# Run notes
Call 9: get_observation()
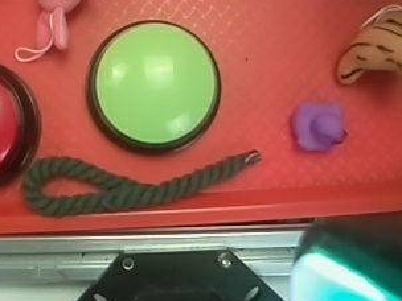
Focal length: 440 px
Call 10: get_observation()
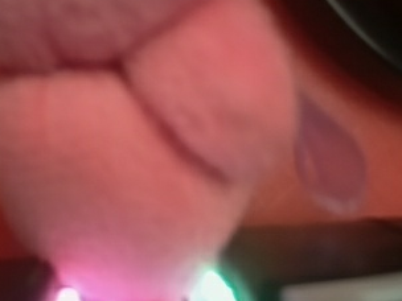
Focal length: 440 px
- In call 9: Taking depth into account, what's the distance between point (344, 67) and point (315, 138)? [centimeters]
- 5.1 cm
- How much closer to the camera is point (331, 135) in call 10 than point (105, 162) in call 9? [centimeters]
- 20.7 cm
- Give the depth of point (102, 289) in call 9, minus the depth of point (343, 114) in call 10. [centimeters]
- 20.0 cm
